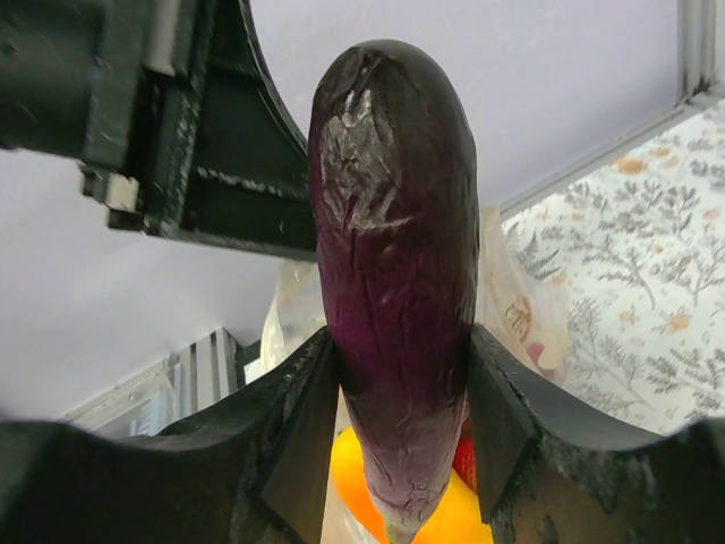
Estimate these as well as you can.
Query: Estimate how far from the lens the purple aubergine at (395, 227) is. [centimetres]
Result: 10.9
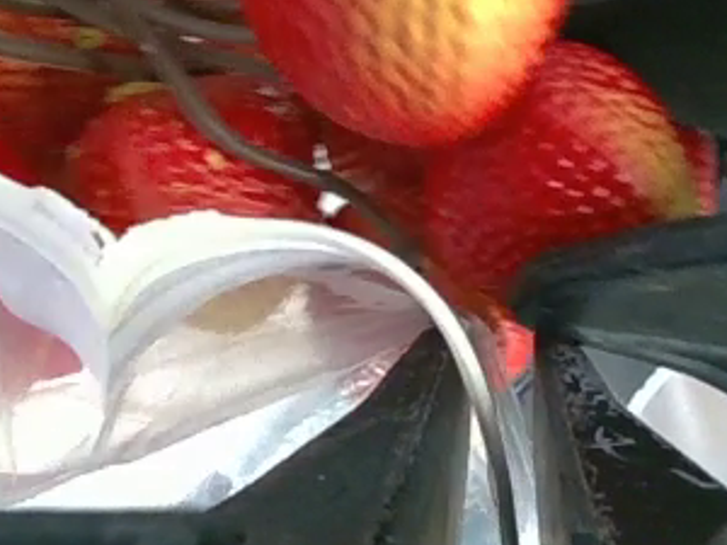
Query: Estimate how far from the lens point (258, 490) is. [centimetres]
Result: 8.9
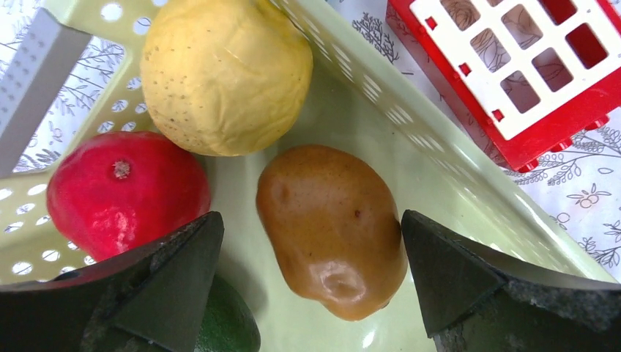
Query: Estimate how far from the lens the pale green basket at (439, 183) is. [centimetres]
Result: 17.5
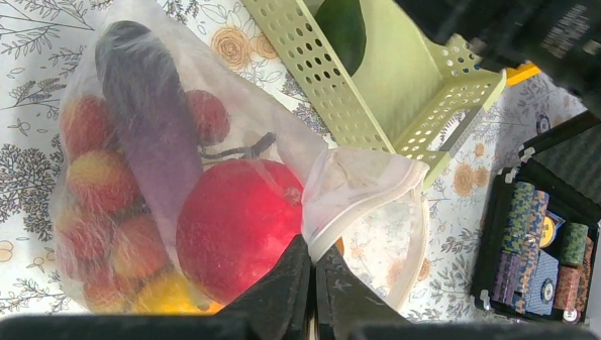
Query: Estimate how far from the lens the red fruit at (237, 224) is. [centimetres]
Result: 17.0
